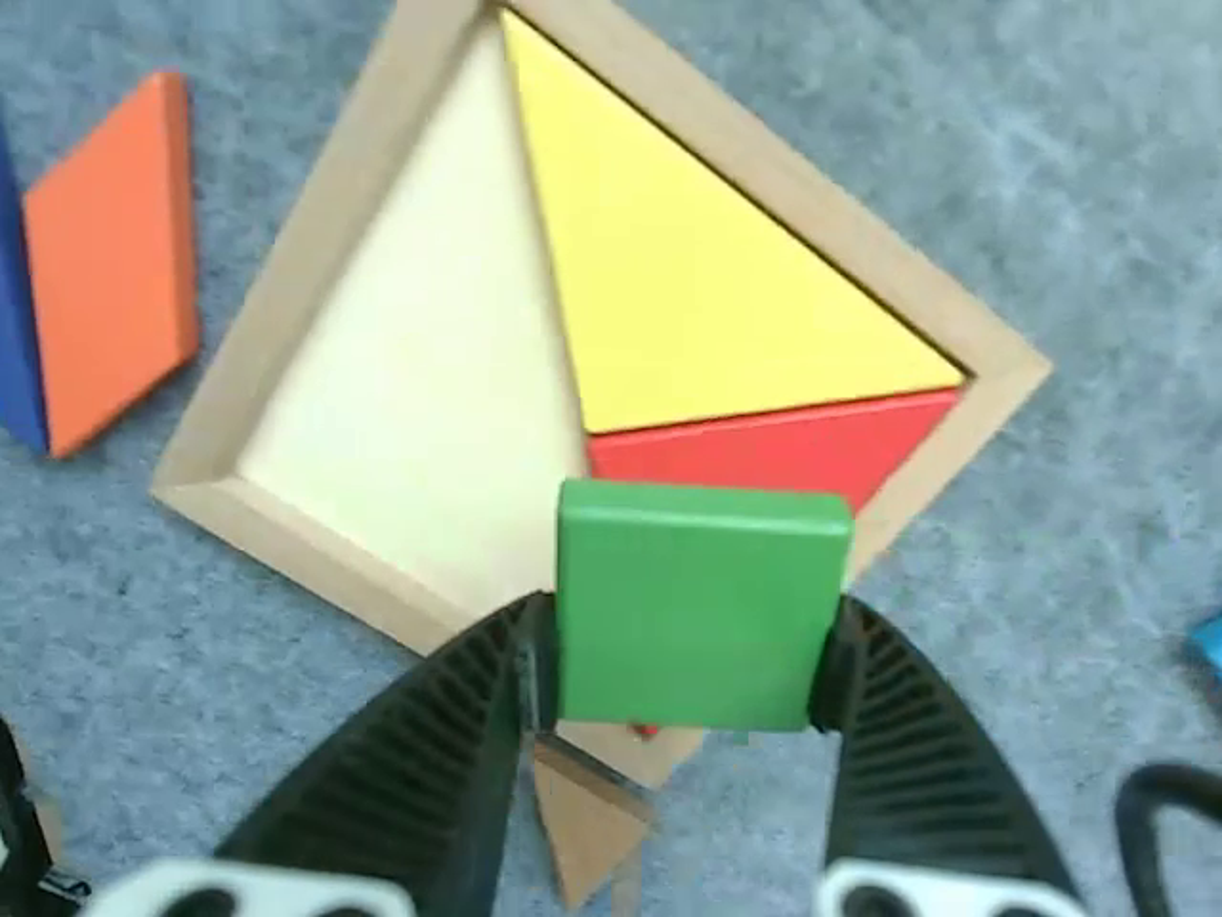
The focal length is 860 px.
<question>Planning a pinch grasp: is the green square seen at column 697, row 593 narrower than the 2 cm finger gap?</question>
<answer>No.</answer>
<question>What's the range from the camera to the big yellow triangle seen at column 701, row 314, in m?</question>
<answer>0.147 m.</answer>
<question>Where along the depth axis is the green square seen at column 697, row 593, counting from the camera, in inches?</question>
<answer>4.6 in.</answer>
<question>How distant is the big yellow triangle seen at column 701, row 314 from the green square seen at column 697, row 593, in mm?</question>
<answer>53 mm.</answer>
